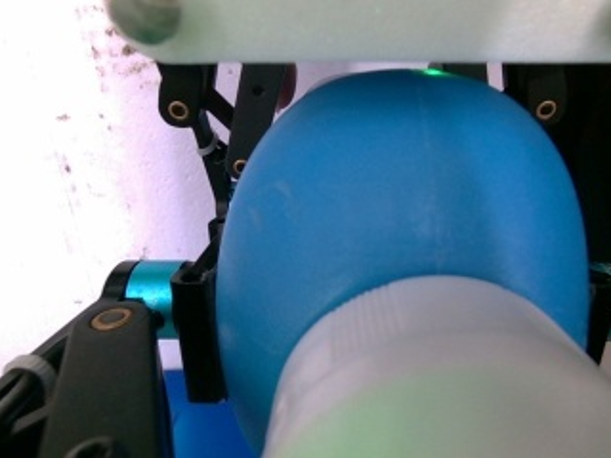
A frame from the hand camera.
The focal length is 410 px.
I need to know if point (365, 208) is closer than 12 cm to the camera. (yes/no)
yes

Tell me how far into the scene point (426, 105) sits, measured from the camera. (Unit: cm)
7.7 cm

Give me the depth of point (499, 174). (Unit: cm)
7.4 cm

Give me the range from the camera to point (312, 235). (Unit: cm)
7.4 cm

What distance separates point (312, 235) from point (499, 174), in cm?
3.6 cm

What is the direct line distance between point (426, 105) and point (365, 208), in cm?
2.4 cm

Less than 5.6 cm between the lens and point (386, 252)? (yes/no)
no

